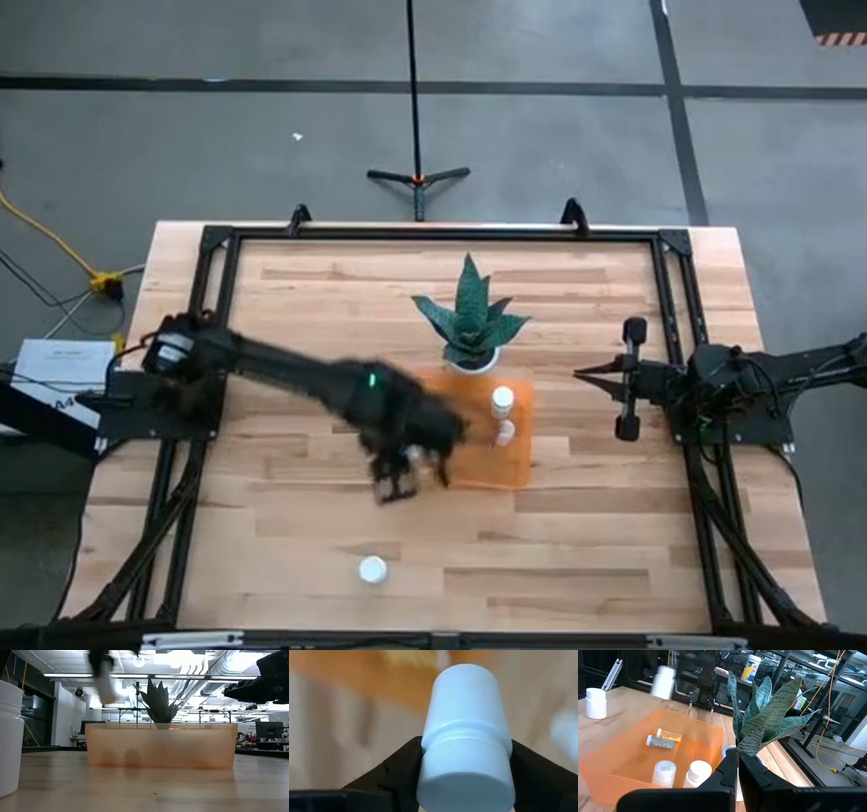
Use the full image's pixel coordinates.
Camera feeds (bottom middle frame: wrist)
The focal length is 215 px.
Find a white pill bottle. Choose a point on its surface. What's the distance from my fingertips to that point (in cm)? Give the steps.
Where the fingertips would meet: at (466, 749), depth ≈ 11.0 cm
White pill bottle: at (464, 724), depth ≈ 8.5 cm
Ahead = object depth - fingertip depth = 8.5 - 11.0 = -2.5 cm
Right of the fingertips ≈ -0.3 cm
Down from the fingertips ≈ -1.4 cm
Distance = sqrt(ahead^2 + right^2 + down^2) = sqrt((-2.5)^2 + (-0.3)^2 + (-1.4)^2) = 2.9 cm
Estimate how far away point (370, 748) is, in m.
0.265
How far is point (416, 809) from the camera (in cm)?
9.0
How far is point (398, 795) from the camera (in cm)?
6.6
